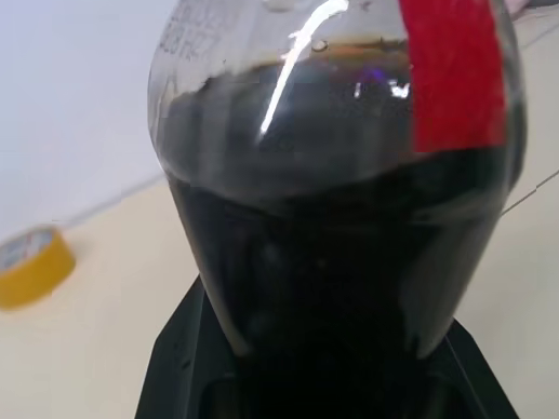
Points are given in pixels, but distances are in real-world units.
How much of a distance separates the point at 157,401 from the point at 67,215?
1.657ft

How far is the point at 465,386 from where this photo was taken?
63 mm

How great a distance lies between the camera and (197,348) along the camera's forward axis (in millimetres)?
63

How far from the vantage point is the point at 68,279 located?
0.392m

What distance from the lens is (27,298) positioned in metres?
0.371

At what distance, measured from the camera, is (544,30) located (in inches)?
22.93

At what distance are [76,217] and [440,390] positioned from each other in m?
0.521

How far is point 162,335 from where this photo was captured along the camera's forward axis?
0.069 m

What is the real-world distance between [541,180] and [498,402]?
0.297 meters

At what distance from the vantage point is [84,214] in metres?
0.513

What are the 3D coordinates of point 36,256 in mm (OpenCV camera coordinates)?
(-217, 42, 369)

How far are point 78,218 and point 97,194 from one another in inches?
1.46

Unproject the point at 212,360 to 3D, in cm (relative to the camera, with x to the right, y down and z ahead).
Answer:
(-1.0, 2.2, 6.2)

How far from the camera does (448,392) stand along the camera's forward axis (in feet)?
0.211
